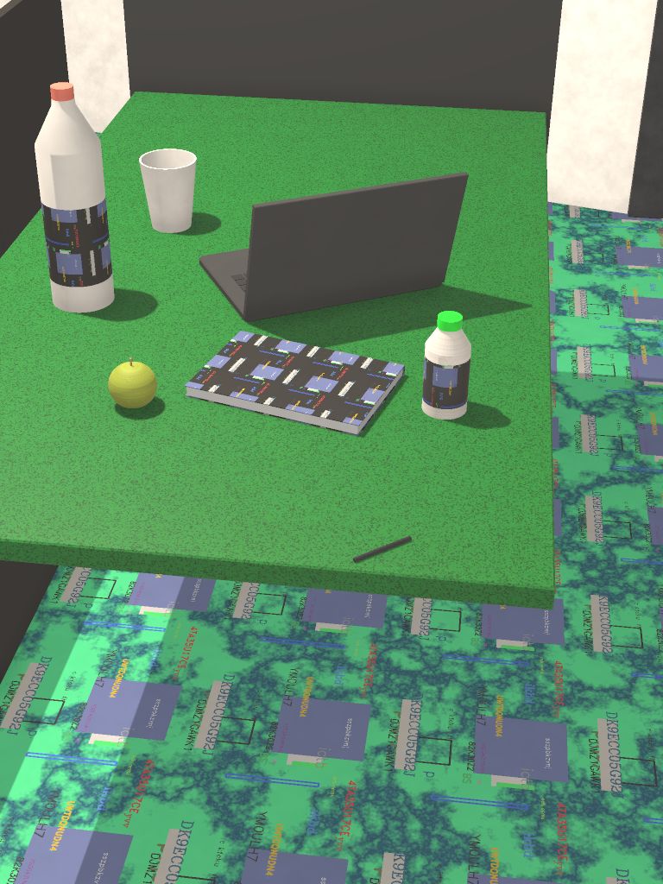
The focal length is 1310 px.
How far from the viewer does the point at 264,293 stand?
181.0 centimetres

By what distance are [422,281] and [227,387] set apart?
1.325ft

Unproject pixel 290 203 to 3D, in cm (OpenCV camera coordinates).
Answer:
(-5.3, -31.0, 171.0)

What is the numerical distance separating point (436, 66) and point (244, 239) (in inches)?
29.04

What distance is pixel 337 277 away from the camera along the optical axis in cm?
184.3

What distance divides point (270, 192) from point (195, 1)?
0.57 metres

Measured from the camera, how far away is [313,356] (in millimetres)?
1726

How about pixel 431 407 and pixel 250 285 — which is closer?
pixel 431 407

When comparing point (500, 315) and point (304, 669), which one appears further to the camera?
point (304, 669)

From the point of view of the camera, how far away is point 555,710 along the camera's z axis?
2.54 meters

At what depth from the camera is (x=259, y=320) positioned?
1844 millimetres

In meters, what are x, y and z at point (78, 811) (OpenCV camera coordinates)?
(-0.445, 0.651, 2.318)

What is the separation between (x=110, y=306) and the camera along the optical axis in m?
1.88

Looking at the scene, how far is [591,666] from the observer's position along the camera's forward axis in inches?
104.11

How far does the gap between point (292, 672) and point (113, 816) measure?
0.48 meters

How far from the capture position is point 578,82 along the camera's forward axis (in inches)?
173.83

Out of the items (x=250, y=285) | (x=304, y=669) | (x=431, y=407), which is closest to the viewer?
(x=431, y=407)
